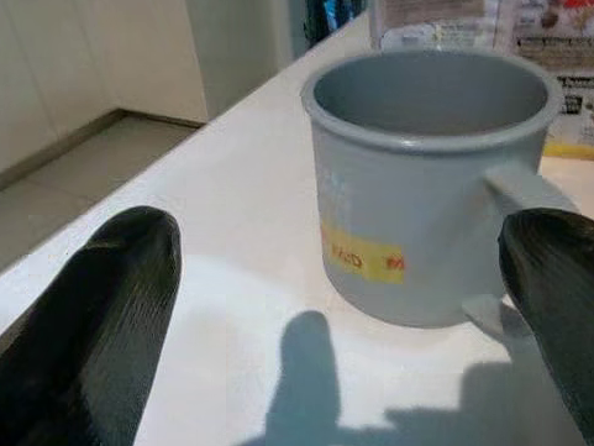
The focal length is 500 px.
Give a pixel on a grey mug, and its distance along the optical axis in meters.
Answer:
(429, 182), 0.139 meters

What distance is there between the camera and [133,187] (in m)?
0.28

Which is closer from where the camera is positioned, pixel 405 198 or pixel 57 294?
pixel 57 294

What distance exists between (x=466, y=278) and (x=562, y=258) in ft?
0.28

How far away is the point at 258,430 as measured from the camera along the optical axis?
157 mm

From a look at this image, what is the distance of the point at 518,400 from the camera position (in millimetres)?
155

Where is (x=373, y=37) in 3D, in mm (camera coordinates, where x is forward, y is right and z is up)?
(265, 41, 100)

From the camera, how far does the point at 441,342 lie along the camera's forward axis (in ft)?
0.57

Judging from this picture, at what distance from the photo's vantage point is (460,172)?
0.14 meters

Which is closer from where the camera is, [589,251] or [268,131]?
[589,251]

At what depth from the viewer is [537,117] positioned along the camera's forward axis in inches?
5.35

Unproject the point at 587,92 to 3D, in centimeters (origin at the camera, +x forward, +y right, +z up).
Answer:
(23.1, 13.8, 6.2)

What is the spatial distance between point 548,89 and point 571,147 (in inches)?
4.68

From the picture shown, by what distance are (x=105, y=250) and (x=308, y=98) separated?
0.10m

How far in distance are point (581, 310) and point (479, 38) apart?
19.6cm

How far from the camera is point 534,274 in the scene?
89mm

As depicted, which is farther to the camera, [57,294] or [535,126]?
[535,126]

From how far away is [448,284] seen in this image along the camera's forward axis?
0.16 meters
